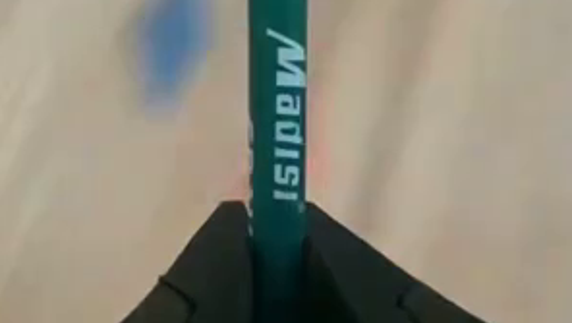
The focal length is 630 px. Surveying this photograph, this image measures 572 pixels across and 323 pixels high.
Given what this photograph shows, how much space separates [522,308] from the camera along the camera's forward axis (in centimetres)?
38.1

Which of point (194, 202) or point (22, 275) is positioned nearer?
point (22, 275)

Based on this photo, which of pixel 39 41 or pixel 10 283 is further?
pixel 39 41

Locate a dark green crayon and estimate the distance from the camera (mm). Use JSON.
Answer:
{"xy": [273, 120], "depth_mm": 82}

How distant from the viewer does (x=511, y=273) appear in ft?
1.254

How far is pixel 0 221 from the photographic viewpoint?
25.1cm

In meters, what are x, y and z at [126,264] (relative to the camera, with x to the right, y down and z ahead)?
(-0.071, 0.045, 0.274)

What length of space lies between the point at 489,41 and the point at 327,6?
0.121 meters

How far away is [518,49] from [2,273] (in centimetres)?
34.2

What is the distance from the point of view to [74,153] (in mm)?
271

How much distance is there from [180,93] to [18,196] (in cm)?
9.1

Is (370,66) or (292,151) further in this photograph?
(370,66)

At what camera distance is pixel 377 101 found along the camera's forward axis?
35.9 cm

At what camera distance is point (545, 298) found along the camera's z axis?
1.284 feet

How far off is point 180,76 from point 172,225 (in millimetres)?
73

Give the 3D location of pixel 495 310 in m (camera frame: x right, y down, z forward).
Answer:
(0.116, 0.083, 0.371)

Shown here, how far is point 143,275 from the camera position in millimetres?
277

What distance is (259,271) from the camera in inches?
3.41
